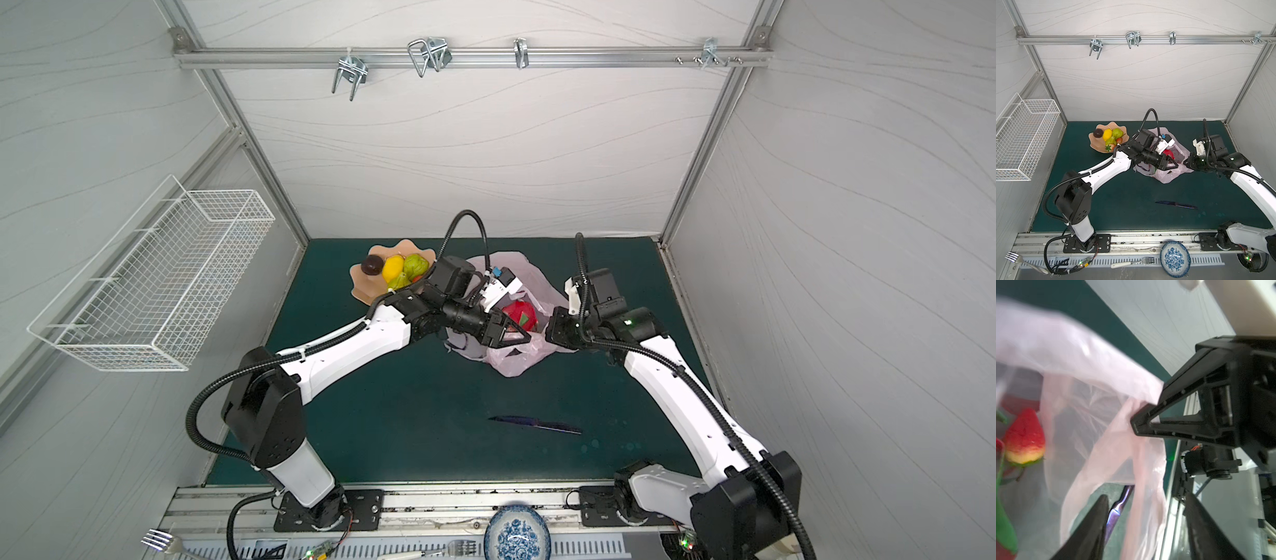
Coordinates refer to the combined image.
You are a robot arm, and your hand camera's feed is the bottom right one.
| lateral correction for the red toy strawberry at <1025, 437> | Left |
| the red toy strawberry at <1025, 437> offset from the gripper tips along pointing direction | 107 mm |
